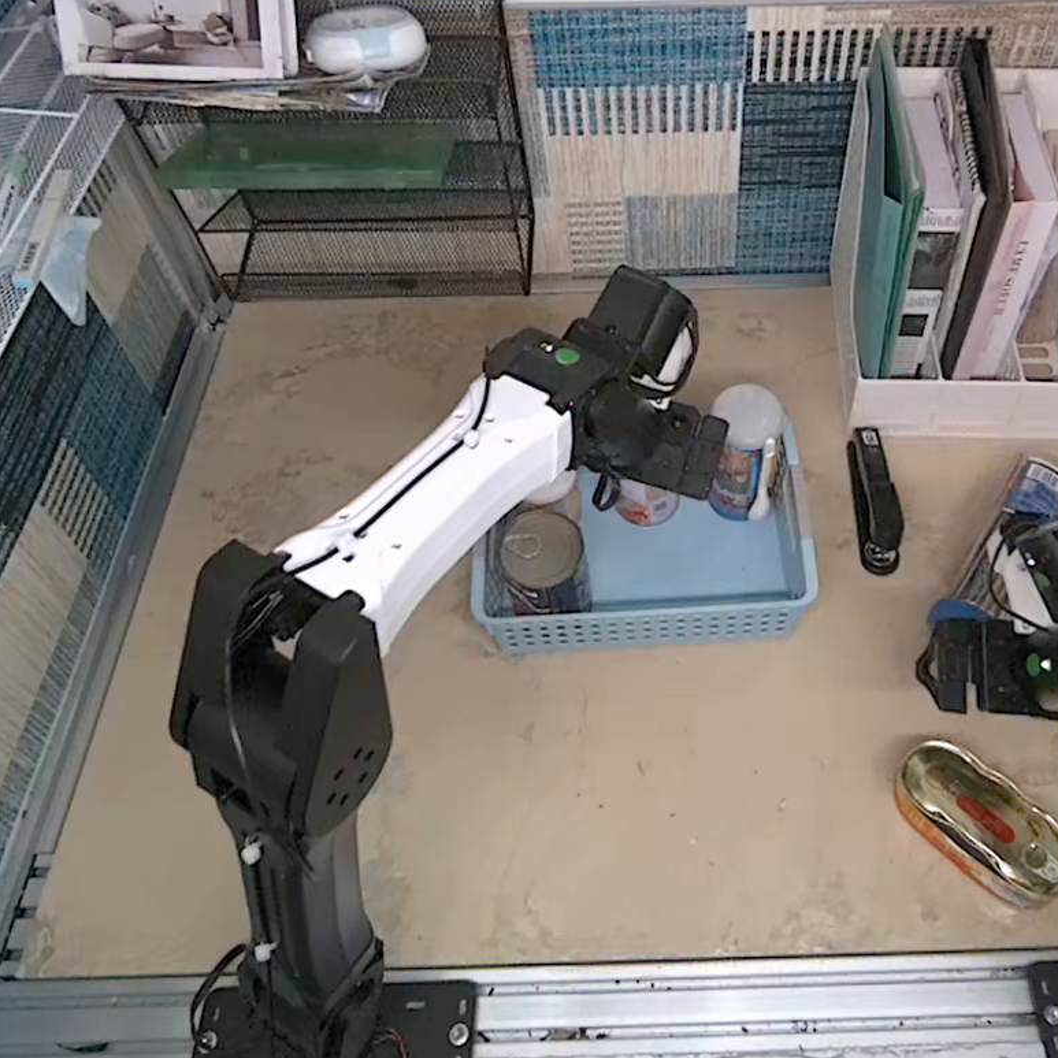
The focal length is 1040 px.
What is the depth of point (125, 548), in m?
1.07
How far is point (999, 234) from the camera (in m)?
0.89
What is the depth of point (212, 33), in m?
0.82
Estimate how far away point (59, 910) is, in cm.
81.9
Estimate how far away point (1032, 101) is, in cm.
103.0
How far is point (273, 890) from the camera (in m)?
0.56
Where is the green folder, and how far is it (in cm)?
(890, 192), 86.4 cm
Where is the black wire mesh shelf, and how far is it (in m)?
(467, 236), 1.214 m
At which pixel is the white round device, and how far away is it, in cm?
(383, 37), 88.3 cm
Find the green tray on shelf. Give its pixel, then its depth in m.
(334, 153), 1.073 m
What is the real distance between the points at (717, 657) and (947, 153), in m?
0.52
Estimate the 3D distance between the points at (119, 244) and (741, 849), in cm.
85.8
